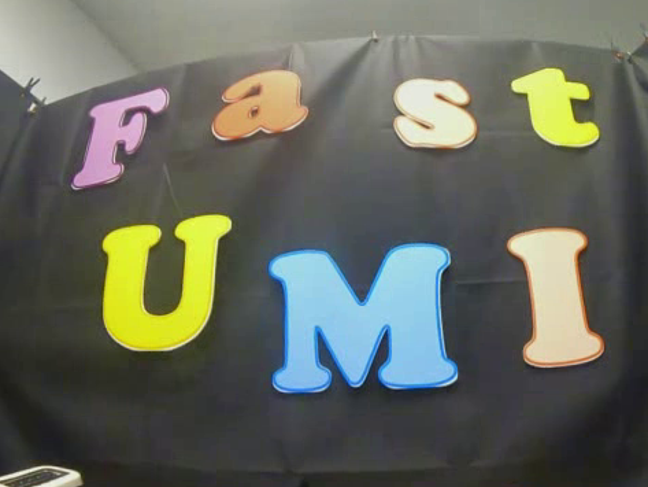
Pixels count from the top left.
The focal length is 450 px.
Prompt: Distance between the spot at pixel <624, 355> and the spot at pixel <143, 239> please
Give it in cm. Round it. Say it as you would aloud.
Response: One hundred two centimetres

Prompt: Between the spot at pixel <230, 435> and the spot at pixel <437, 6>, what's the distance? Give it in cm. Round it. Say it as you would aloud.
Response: Two hundred thirty-nine centimetres

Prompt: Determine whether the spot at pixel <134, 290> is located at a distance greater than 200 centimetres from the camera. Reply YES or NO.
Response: NO

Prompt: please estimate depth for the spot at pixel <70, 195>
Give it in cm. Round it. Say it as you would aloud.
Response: One hundred two centimetres

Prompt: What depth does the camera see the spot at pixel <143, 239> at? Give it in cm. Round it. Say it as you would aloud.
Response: Ninety-two centimetres

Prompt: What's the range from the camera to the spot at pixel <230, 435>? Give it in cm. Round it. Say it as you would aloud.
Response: Seventy-four centimetres

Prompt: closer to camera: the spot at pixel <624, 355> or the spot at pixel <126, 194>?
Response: The spot at pixel <624, 355>

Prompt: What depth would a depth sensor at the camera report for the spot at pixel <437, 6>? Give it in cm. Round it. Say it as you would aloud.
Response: Two hundred centimetres

